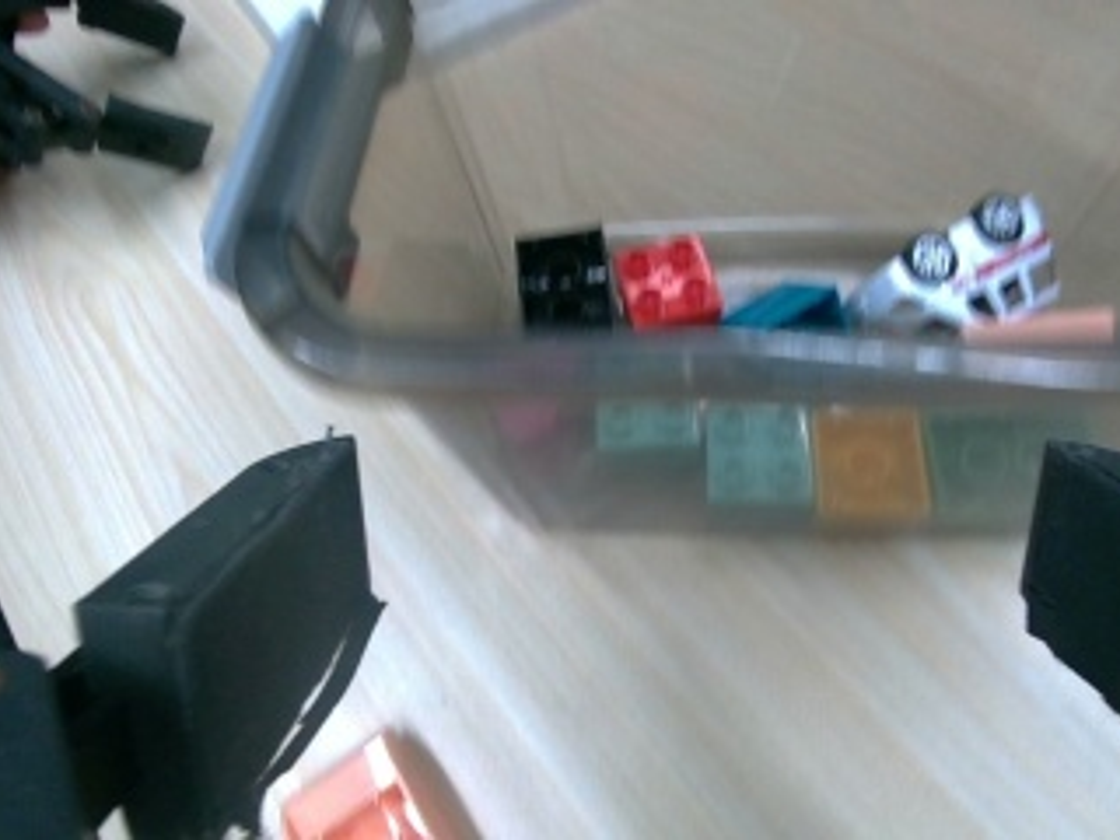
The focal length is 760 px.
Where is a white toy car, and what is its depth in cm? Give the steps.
Location: (967, 274)
Edge pixels: (850, 314), (1047, 240)
Apparent span = sqrt((1047 - 850)^2 + (314 - 240)^2) = 210 px
True span ≈ 6.5 cm
Distance = focal length * true span / apparent span = 760 * 6.5 / 210 = 23.5 cm
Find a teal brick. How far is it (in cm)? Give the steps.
Location: (757, 435)
Edge pixels: (708, 455), (810, 455)
Apparent span = 810 - 708 = 102 px
True span ≈ 2.4 cm
Distance = focal length * true span / apparent span = 760 * 2.4 / 102 = 17.9 cm
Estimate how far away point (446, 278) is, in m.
0.24
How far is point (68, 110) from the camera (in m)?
0.29
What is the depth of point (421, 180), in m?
0.22
